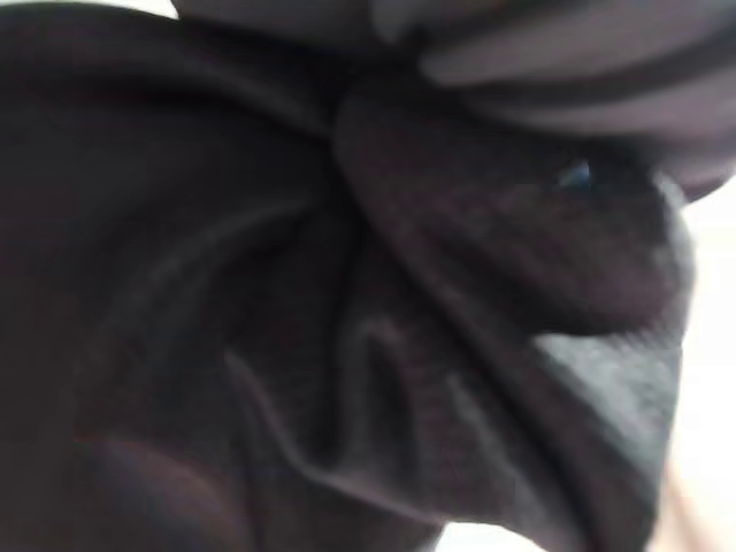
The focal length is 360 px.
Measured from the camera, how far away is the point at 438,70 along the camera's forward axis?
7.6 cm

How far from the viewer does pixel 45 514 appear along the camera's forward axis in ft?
0.20

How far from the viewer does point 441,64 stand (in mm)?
74

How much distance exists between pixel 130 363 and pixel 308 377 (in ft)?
0.11

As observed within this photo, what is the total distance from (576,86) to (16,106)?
113mm

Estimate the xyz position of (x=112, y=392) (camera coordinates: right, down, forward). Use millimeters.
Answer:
(-46, 17, 63)

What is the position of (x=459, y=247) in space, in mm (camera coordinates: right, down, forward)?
(15, -9, 64)

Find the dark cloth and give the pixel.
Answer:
[344, 345]

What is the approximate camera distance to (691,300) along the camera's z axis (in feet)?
0.22

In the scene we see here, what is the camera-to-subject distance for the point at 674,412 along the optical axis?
0.213ft

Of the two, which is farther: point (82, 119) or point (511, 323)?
point (82, 119)

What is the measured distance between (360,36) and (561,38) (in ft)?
0.12

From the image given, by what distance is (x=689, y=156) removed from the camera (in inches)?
2.77

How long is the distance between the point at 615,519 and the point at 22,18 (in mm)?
143

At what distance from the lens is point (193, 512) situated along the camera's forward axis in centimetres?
6.1

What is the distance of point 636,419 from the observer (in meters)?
0.04
